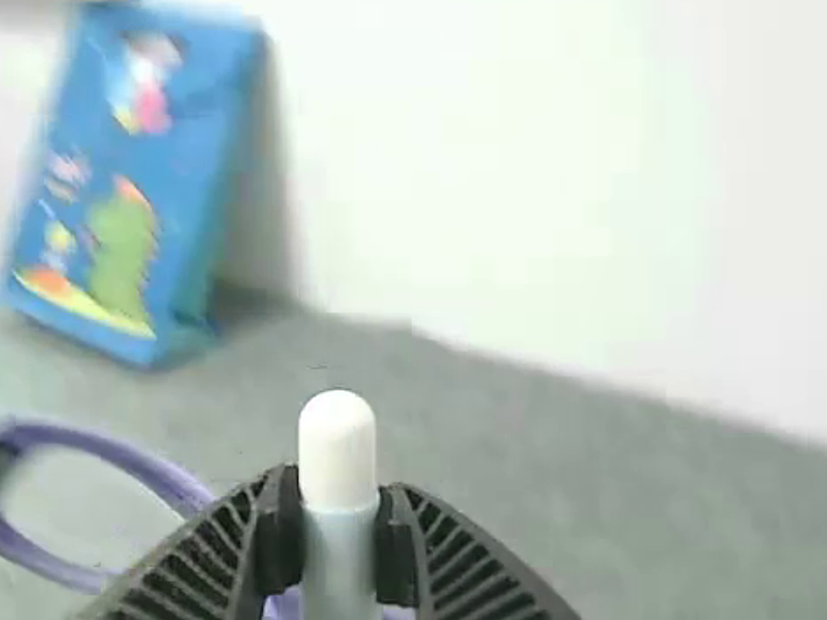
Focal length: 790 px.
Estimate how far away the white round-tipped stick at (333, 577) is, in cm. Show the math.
Actual size ≈ 1.1 cm
Edges: (303, 577), (374, 577)
Apparent size = 374 − 303 = 71 px
Depth = focal length × actual size / apparent size = 790 × 1.1 / 71 = 12.2 cm
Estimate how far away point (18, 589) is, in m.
0.405
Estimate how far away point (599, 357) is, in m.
0.542
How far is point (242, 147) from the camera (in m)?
0.569
